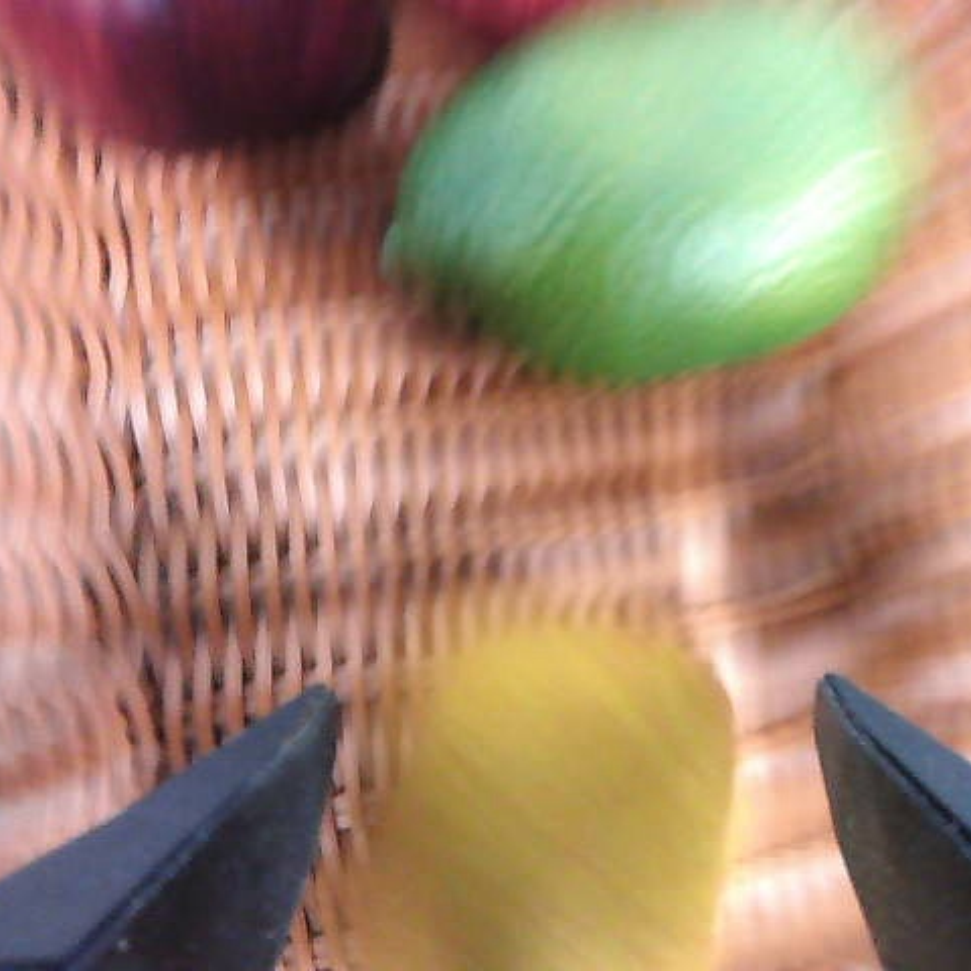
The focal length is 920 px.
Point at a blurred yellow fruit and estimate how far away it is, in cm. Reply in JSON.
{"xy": [555, 800], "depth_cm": 11.6}
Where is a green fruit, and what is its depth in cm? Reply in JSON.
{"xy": [656, 193], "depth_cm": 12.6}
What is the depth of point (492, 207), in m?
0.132
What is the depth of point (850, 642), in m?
0.170
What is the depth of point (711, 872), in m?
0.125
